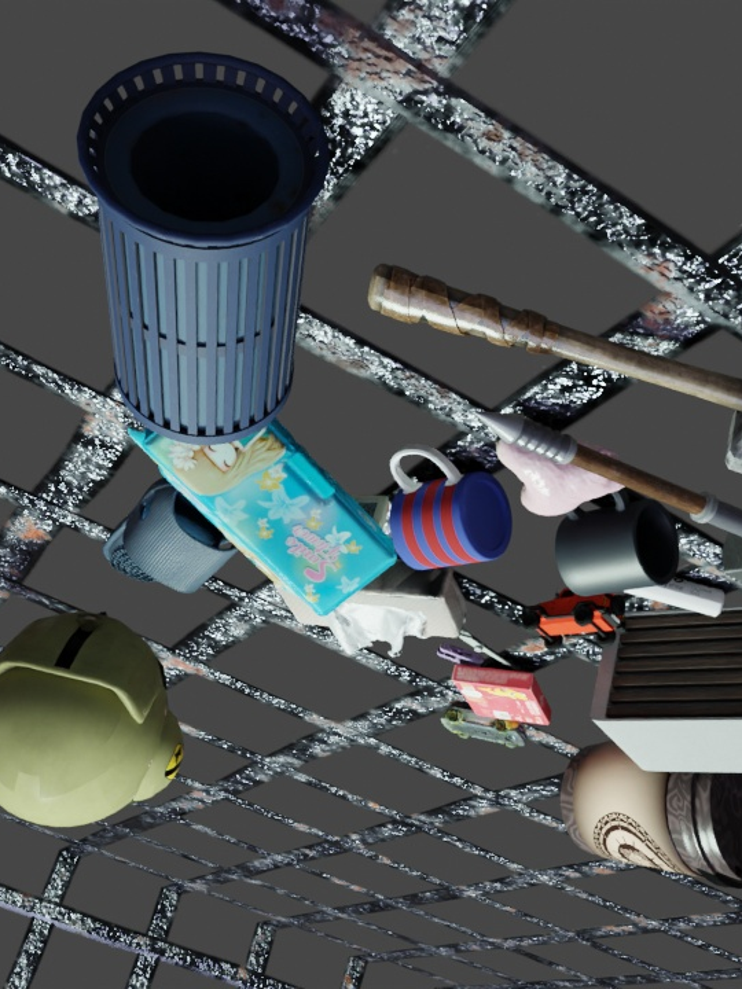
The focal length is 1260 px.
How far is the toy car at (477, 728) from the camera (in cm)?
150.3
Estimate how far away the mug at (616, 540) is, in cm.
104.2
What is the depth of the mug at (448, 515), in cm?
106.4
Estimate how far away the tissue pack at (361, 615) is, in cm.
126.4
